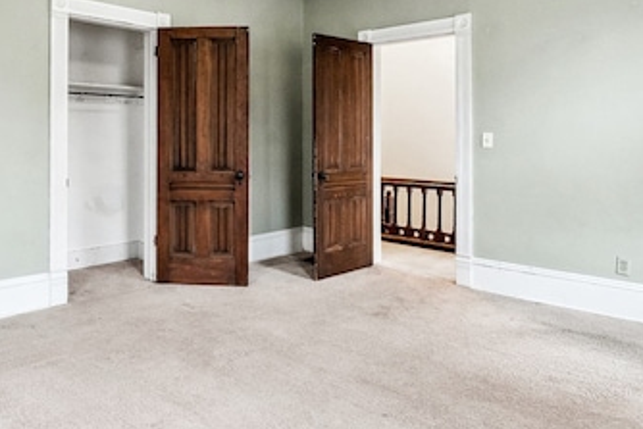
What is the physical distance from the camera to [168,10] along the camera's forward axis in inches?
178

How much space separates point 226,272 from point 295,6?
121 inches

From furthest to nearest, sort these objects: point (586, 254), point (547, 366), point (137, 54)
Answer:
point (137, 54) → point (586, 254) → point (547, 366)

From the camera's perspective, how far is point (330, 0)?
5.67m

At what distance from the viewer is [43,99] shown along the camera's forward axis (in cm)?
365

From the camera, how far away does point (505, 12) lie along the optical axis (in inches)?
182

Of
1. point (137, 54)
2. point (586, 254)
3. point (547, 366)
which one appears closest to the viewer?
point (547, 366)

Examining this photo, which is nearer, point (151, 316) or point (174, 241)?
point (151, 316)

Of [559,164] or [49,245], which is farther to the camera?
[559,164]

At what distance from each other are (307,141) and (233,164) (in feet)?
4.89

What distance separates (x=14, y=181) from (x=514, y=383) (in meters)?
3.38

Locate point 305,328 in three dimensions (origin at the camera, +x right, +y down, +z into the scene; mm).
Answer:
(-140, 752, 3699)

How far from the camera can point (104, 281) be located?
15.0 feet

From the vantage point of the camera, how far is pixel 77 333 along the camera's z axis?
330 centimetres

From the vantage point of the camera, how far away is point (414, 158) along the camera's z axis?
8.31 metres

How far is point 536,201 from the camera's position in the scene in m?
4.64

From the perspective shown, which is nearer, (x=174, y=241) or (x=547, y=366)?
(x=547, y=366)

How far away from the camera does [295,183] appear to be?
602cm

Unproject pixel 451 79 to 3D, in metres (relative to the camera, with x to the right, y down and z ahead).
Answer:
(1.78, -1.94, 7.99)

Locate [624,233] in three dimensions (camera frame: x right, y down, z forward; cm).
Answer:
(209, 11, 429)

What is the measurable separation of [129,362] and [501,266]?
317 centimetres

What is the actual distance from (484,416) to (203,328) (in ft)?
5.80

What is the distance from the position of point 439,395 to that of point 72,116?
4.15m
